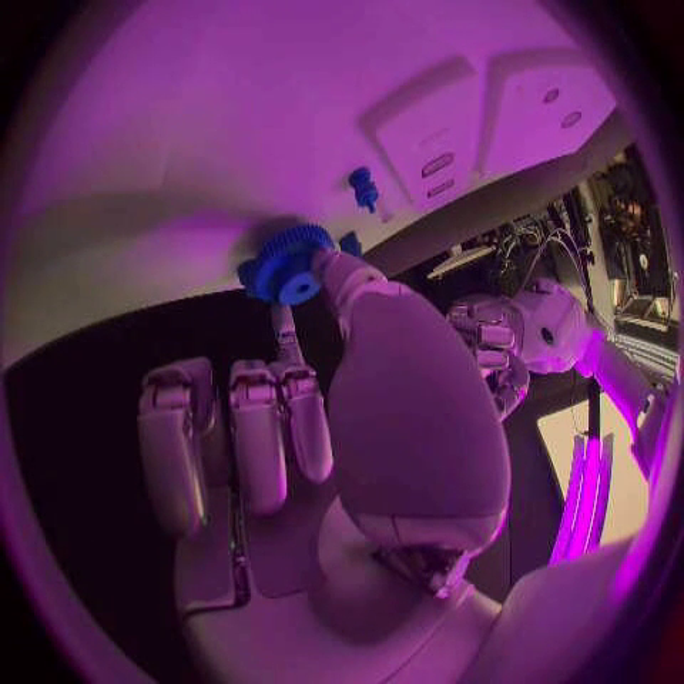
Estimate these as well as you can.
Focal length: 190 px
Give the depth of the surface at (342, 237) relative to the camera. Answer in m. Answer in JSON.
Answer: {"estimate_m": 0.184}
I need the actual distance from the surface at (358, 225) to the small blue peg seen at (365, 187), not the on-screen one. Answer in m. Answer in JSON.
Answer: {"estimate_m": 0.075}
I need to know if the small blue peg seen at (365, 187) is closer than 0.2 m to the camera. Answer in JSON.
Answer: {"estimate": true}
